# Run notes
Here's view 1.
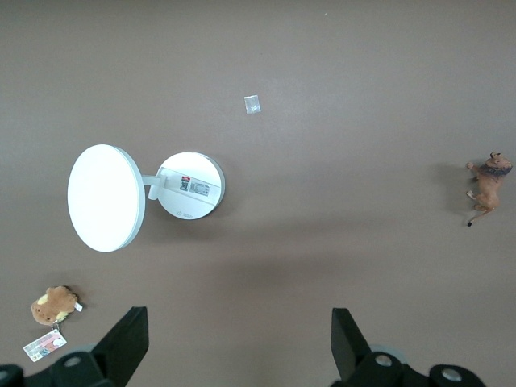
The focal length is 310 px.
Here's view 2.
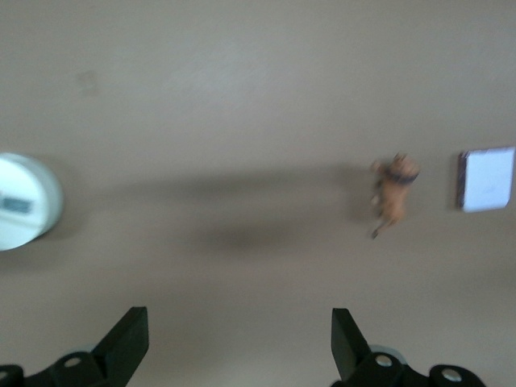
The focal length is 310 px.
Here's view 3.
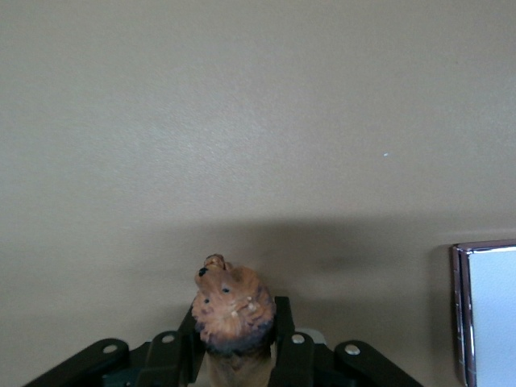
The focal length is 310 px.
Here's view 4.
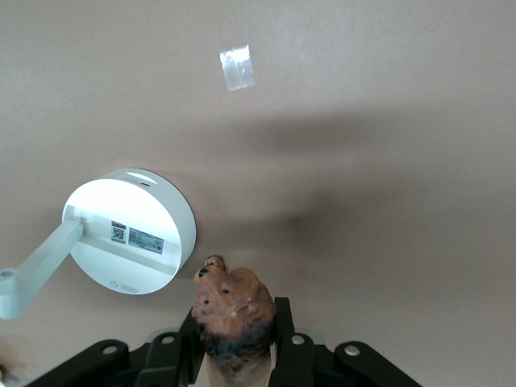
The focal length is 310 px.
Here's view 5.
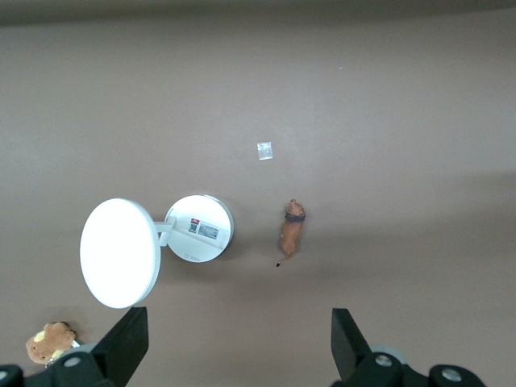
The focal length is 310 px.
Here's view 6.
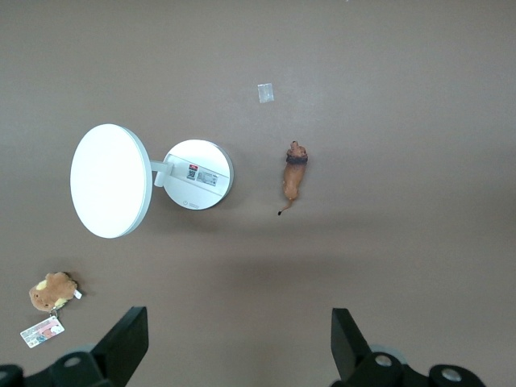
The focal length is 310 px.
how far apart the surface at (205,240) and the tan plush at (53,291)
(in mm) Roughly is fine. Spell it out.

two hundred ninety-four millimetres

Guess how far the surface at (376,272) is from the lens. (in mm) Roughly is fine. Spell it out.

five hundred fifty-one millimetres

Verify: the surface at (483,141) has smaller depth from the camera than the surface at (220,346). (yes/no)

yes

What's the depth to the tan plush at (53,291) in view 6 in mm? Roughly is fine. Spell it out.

five hundred sixty-six millimetres

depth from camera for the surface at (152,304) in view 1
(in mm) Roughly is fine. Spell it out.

six hundred five millimetres

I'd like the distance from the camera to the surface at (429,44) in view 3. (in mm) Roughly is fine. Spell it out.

one hundred seventy-seven millimetres

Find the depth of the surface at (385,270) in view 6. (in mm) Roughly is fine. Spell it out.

five hundred forty-nine millimetres

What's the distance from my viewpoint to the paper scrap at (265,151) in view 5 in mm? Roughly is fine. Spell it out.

five hundred fifty-three millimetres

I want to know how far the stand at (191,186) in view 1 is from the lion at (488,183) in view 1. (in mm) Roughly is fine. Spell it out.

four hundred ninety-one millimetres

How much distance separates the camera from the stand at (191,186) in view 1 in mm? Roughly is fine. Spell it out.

five hundred forty-two millimetres

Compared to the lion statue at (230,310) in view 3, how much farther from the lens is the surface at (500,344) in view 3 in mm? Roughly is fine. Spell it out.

fifty-four millimetres

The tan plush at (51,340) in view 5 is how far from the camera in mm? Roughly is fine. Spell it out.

five hundred sixty-four millimetres

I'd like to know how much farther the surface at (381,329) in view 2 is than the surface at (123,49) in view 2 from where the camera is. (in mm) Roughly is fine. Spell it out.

one hundred thirty millimetres

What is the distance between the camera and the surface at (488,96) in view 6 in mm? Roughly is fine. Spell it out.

four hundred ninety-seven millimetres

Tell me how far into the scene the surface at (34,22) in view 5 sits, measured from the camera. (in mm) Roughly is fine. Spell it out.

five hundred sixty-two millimetres

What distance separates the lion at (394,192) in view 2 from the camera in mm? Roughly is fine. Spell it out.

four hundred seven millimetres

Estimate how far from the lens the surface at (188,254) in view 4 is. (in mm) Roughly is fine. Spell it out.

two hundred ninety-five millimetres

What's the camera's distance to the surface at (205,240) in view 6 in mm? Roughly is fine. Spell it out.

five hundred sixty-six millimetres

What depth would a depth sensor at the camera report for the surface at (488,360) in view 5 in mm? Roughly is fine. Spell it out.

five hundred fifty-one millimetres

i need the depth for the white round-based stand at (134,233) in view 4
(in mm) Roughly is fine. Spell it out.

two hundred seventy-nine millimetres

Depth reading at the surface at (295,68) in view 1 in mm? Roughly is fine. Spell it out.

five hundred thirty-three millimetres

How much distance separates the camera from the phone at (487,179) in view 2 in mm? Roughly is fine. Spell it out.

four hundred fifty-six millimetres

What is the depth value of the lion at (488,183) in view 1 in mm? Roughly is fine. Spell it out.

four hundred ninety-nine millimetres

